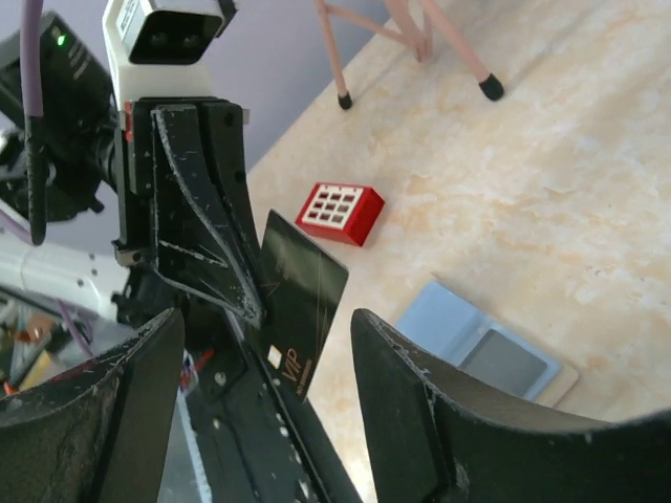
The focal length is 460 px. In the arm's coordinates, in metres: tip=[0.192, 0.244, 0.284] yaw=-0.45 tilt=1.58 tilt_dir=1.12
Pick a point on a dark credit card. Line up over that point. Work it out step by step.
Dark credit card: pixel (305, 277)
Spot straight below the gripper: (513, 485)
Error right in the picture ≈ -0.008 m
Error up in the picture ≈ 0.042 m
Picture right, in the arm's axes = (cos(yaw), sin(yaw)) = (cos(-0.45), sin(-0.45)) = (0.900, -0.435)
Picture up, in the arm's axes = (-sin(yaw), cos(yaw)) = (0.435, 0.900)
Move = error right × picture right + error up × picture up = -0.008 × (0.900, -0.435) + 0.042 × (0.435, 0.900) = (0.011, 0.041) m
New position = tip + move = (0.192, 0.244) + (0.011, 0.041) = (0.203, 0.285) m
Length of the move = √(0.011² + 0.041²) = 0.042 m
Lined up to begin with (within 0.02 m)? 0.042 ≥ 0.02, so no
